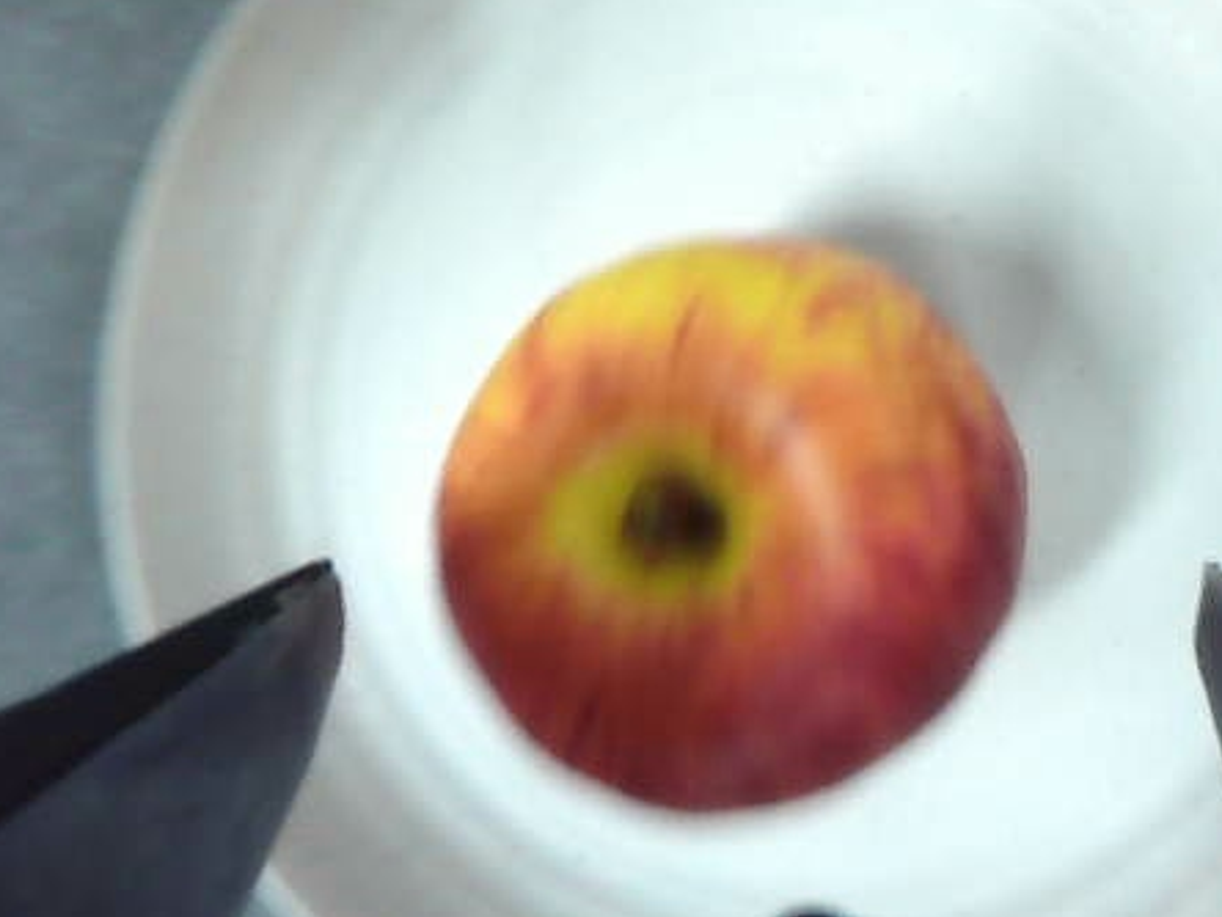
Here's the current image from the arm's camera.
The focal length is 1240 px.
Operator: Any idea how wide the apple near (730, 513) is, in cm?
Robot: It's about 6.6 cm across.
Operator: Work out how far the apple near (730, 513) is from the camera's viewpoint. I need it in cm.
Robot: Maybe 13.2 cm.
